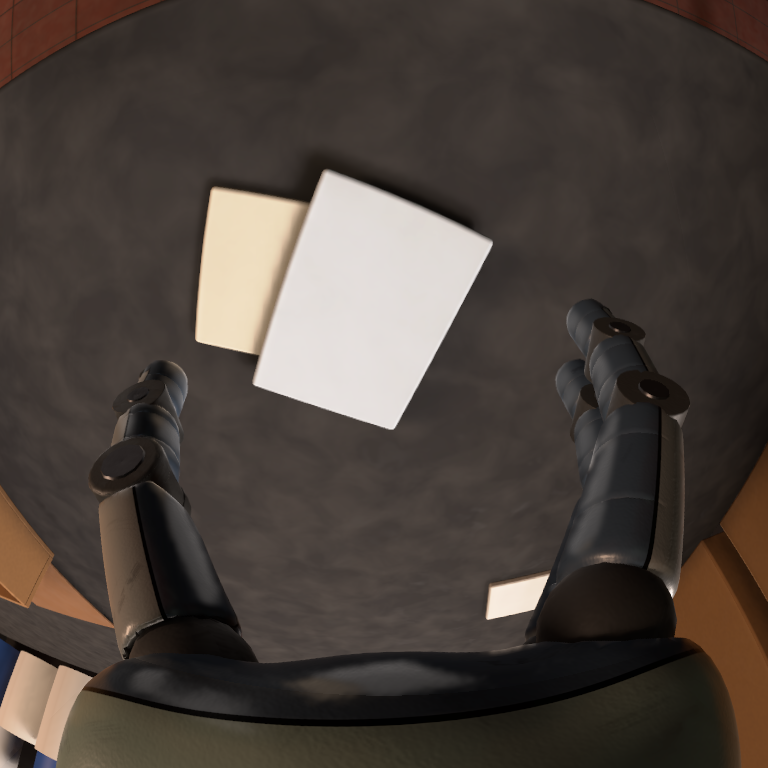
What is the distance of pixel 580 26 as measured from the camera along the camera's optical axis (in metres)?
0.144

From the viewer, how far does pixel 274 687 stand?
0.096 feet

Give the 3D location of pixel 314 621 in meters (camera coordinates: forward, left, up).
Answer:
(0.455, 0.092, -0.314)

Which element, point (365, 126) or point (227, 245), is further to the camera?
point (227, 245)

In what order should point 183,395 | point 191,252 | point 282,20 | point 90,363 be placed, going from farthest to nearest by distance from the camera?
point 90,363 > point 191,252 > point 282,20 > point 183,395

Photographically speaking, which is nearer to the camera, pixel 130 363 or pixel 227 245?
pixel 227 245

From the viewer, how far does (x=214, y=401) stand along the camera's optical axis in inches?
10.57

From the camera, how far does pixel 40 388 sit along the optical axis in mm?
255

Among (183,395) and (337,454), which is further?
(337,454)

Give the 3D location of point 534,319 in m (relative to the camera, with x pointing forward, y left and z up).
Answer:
(0.245, -0.098, 0.042)

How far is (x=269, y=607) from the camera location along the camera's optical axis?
0.433 m

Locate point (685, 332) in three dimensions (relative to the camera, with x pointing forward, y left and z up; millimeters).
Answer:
(252, -241, 41)

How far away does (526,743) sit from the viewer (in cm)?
2.0

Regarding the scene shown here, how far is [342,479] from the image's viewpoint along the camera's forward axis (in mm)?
312

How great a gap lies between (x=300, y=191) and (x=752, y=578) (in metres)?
0.714

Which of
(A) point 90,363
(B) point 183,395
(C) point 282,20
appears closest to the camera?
(B) point 183,395

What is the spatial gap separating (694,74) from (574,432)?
0.272m

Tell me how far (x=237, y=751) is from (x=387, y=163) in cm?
22.8

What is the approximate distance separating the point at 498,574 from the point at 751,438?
1.155 feet

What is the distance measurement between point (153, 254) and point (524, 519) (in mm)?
379

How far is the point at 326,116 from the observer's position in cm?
17.7

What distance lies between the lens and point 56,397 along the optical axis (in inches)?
10.26

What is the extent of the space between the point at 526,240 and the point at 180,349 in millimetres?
234
